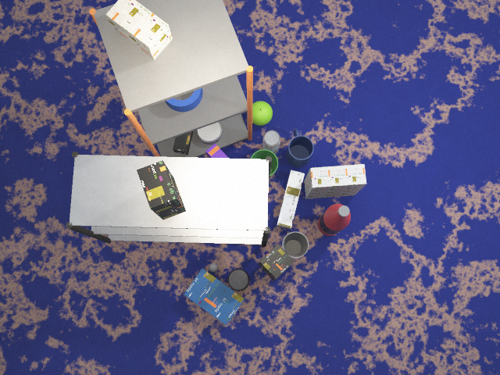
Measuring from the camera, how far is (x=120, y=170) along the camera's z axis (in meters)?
1.485

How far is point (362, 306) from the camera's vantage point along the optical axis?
1830 mm

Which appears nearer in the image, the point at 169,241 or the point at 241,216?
the point at 241,216

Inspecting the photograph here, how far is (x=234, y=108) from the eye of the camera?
64.14 inches

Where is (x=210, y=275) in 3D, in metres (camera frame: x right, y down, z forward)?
(-0.122, 0.271, 1.785)

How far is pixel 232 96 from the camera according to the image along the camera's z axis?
163.6 centimetres

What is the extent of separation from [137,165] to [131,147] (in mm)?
458

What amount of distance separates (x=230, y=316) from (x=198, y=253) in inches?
9.16

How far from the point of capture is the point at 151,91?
1.330 metres

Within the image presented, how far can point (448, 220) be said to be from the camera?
1880 mm

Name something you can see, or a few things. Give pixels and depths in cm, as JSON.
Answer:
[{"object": "mug", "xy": [299, 150], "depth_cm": 192.0}]

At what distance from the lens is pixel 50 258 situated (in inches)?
73.19

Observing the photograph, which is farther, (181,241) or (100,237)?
(181,241)

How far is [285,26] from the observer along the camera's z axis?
6.580ft

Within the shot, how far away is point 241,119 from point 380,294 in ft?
2.387

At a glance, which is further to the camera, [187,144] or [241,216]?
[187,144]

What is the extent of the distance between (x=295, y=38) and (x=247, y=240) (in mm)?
717

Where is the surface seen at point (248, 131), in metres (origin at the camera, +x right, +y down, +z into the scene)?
(-0.004, -0.177, 1.828)
